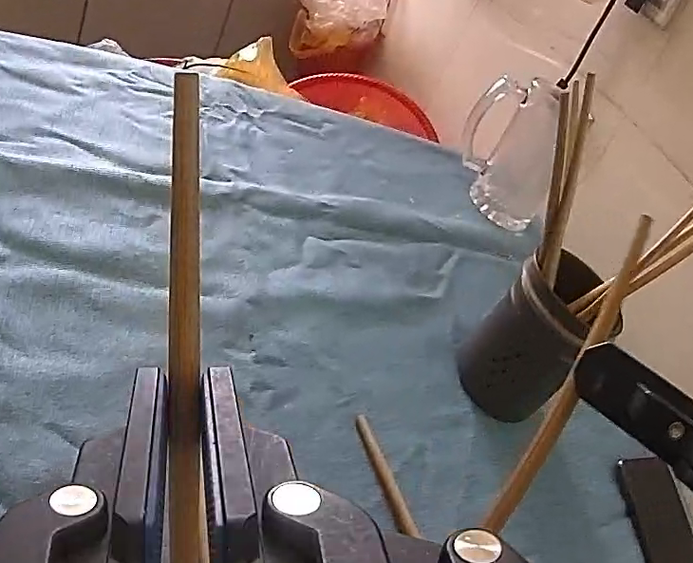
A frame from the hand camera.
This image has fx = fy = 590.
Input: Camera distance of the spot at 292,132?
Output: The camera depth at the spot at 292,132 is 56.2 cm.
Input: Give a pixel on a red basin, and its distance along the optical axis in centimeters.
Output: 371,100, 103.9 cm
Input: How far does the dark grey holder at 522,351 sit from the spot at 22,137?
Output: The distance of the spot at 22,137 from the dark grey holder at 522,351 is about 38.7 cm.
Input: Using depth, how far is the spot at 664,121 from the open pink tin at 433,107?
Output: I don't see the open pink tin anywhere in the frame.
